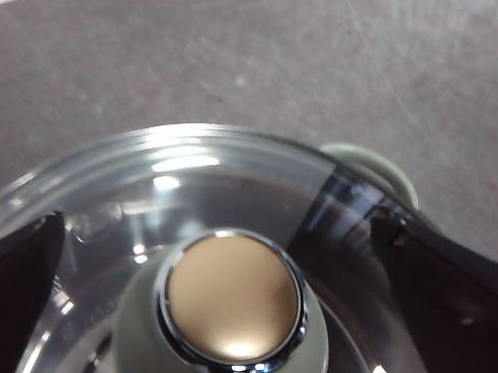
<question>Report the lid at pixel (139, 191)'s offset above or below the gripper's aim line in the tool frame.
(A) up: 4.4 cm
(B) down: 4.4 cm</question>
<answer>(B) down: 4.4 cm</answer>
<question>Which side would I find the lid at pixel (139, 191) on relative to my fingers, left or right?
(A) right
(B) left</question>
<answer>(B) left</answer>
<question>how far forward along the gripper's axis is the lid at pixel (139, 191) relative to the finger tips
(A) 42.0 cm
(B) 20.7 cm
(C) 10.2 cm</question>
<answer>(C) 10.2 cm</answer>
